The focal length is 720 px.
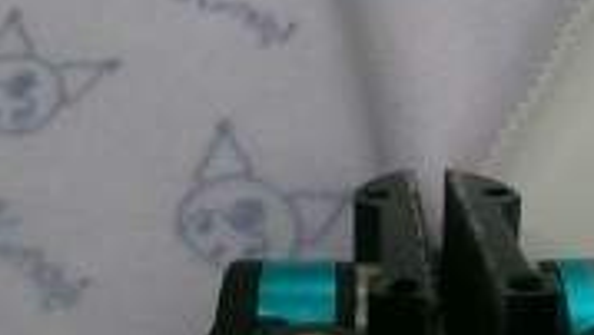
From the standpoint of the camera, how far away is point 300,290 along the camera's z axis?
0.082 meters

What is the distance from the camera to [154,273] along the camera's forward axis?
117 millimetres

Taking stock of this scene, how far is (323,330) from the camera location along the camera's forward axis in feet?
0.236

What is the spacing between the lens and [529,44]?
0.119 m

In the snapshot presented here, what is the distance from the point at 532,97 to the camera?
111mm

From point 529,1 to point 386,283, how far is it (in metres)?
0.069

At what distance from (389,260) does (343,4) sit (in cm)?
7.0

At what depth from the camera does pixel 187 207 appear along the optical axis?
0.124m

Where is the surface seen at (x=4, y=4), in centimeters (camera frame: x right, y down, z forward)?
(-6.5, -3.6, 17.0)

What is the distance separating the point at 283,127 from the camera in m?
0.128

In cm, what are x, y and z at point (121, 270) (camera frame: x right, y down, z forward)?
(-2.8, 1.7, 11.9)

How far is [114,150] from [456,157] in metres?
0.063

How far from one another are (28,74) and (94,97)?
19 mm

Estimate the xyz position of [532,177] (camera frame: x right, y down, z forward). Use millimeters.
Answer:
(33, 1, 100)

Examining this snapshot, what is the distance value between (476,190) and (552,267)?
0.65 inches

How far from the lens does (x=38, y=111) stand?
14.8cm

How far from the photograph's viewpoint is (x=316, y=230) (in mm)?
114

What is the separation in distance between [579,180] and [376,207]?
1.16 inches
